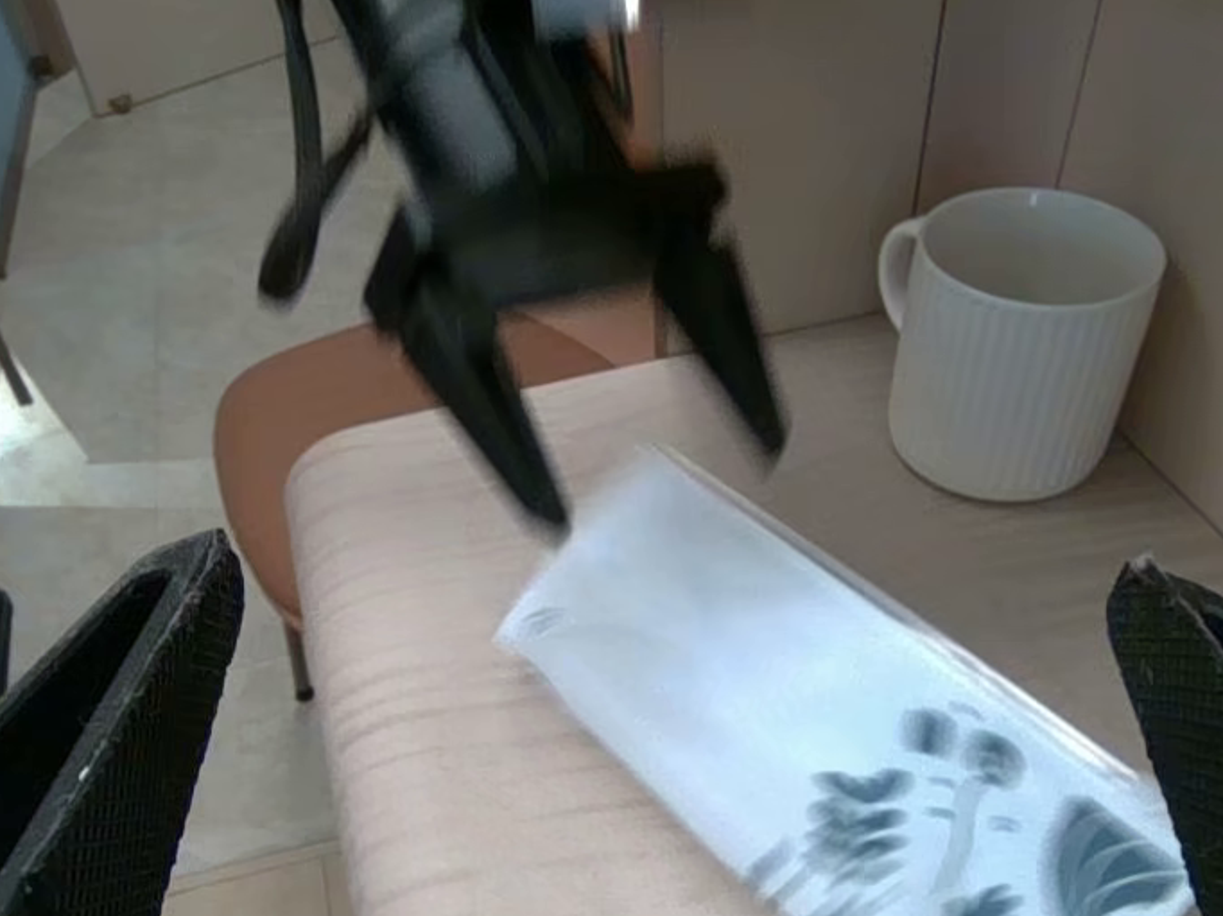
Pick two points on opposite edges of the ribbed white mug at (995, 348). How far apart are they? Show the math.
Physical size ~ 12.8 cm
Opposite edges: (949, 492), (1047, 187)
Size in pixels = sqrt((1047 - 949)**2 + (492 - 187)**2) = 320 px
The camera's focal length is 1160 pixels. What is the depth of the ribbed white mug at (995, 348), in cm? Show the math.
Depth = focal length * physical size / size in pixels = 1160 * 12.8 / 320 = 46.4 cm
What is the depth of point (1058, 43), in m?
0.478
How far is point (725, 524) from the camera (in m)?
0.397
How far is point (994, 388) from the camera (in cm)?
44.1
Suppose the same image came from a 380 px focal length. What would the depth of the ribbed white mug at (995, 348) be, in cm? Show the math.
Depth = focal length * physical size / size in pixels = 380 * 12.8 / 320 = 15.2 cm
